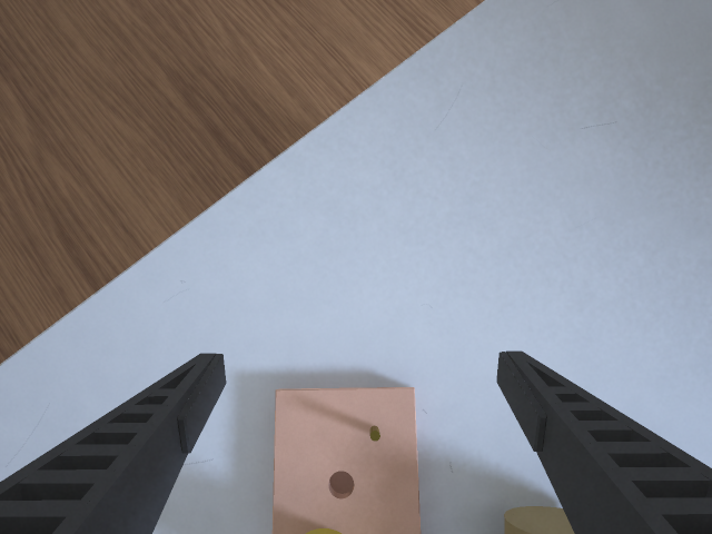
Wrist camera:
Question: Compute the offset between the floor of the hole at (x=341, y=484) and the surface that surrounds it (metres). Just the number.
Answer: 0.009

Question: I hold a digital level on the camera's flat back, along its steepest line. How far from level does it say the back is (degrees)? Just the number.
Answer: 13

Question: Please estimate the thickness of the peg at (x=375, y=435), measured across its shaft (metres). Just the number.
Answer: 0.004

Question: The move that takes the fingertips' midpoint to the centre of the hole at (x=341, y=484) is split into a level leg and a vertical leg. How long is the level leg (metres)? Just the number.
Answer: 0.054

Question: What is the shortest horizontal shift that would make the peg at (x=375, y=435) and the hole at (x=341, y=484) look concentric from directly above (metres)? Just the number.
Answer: 0.029

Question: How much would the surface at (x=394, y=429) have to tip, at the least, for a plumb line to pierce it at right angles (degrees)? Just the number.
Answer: 0

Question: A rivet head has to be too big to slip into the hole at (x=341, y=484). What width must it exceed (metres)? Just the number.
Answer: 0.012

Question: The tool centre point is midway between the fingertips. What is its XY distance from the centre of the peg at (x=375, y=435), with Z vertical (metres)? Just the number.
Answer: 0.029

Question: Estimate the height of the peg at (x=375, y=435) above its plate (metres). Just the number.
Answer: 0.019

